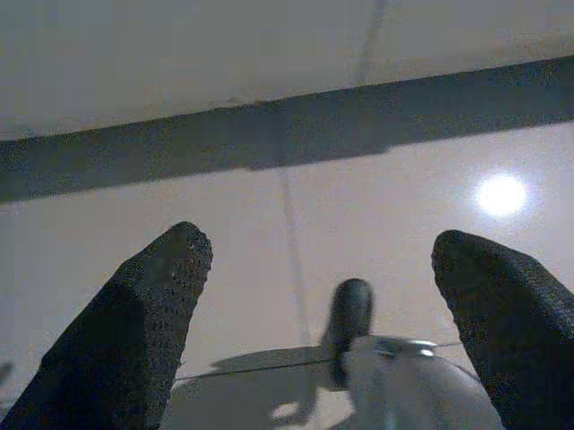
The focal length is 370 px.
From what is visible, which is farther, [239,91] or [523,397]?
[239,91]

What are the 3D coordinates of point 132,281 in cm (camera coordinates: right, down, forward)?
(-3.1, 1.3, 7.0)

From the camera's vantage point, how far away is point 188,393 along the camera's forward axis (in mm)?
624

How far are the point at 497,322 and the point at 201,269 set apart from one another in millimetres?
71

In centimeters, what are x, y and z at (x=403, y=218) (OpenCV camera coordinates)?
(20.6, 0.3, 66.1)

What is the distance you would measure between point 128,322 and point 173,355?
19 millimetres

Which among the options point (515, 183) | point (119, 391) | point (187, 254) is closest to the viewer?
point (119, 391)

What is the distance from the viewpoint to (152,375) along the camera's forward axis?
7.0 centimetres

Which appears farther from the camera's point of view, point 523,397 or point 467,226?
point 467,226

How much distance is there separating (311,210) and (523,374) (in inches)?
23.79

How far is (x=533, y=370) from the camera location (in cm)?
6.5

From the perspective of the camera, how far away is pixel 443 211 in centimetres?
66.4

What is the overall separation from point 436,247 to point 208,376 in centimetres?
62.1

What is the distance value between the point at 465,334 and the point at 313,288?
570mm

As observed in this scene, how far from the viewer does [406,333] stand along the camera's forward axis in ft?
2.059

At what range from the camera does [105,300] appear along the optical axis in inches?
2.62

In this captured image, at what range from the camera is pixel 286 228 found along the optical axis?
2.191ft

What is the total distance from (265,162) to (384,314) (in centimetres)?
35.0

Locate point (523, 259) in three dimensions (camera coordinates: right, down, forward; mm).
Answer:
(49, 9, 76)

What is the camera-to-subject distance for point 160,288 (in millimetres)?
72

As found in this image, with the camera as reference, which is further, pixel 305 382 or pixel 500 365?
pixel 305 382

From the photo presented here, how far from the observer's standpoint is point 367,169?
2.220 feet

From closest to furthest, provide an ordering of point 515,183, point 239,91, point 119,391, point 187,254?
point 119,391 → point 187,254 → point 239,91 → point 515,183
